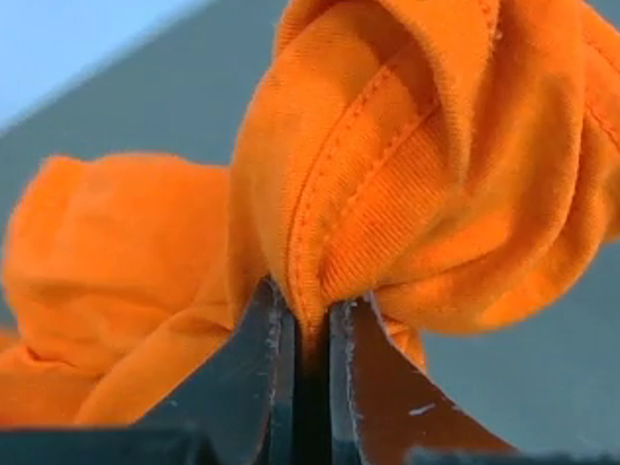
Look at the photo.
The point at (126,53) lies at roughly 69.0 centimeters from the camera.
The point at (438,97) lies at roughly 12.2 centimeters from the camera.
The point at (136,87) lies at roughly 67.3 centimeters from the camera.
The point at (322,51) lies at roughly 12.4 centimeters from the camera.
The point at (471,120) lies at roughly 12.7 centimeters from the camera.
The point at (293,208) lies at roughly 11.7 centimeters from the camera.
